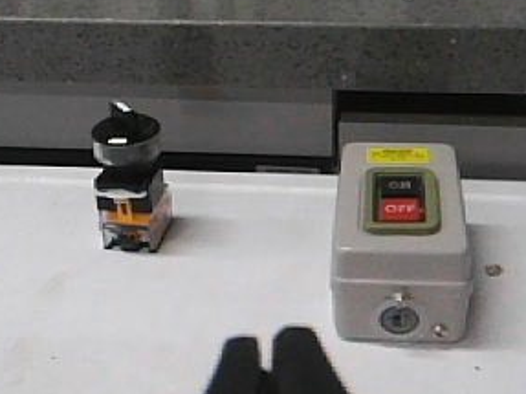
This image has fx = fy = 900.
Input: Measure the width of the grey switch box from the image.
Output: Best guess: 57 millimetres.
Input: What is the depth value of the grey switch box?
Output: Around 379 millimetres.
